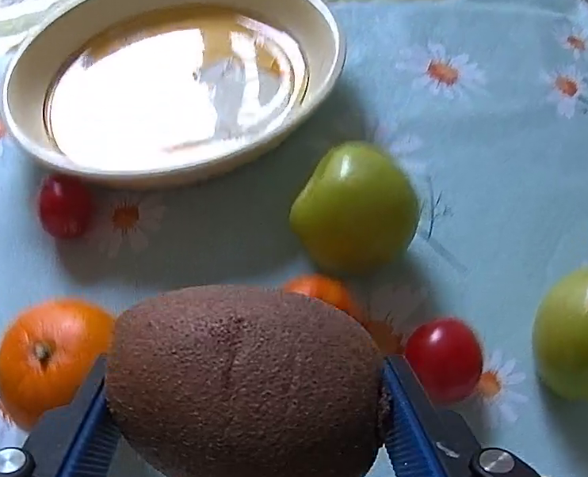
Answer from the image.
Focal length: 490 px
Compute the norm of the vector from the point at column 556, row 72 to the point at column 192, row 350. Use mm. 336 millimetres
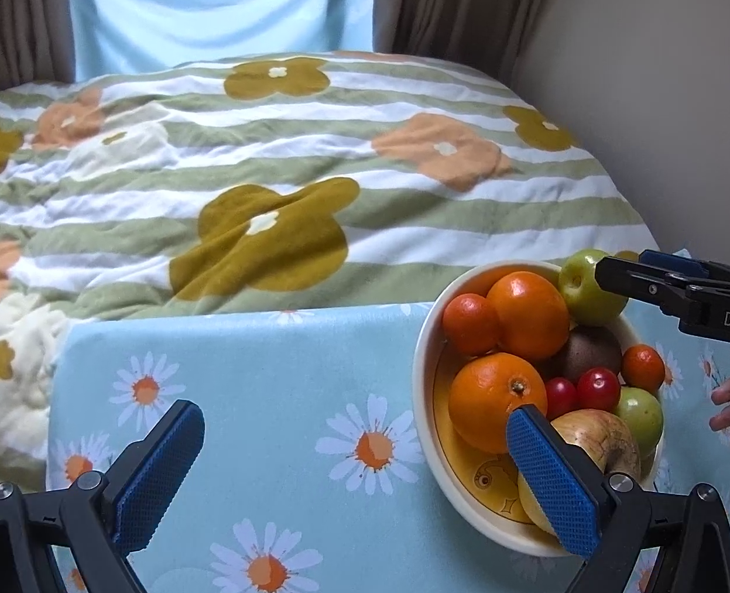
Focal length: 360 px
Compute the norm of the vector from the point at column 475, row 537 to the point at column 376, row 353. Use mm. 133 millimetres
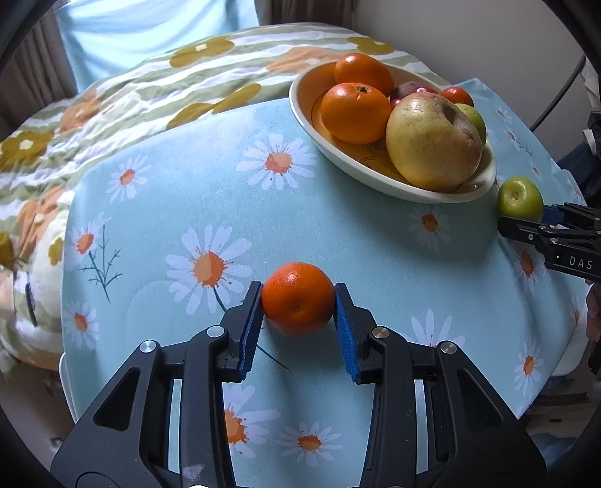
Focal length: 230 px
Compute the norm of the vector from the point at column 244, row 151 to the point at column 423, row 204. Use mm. 152 millimetres
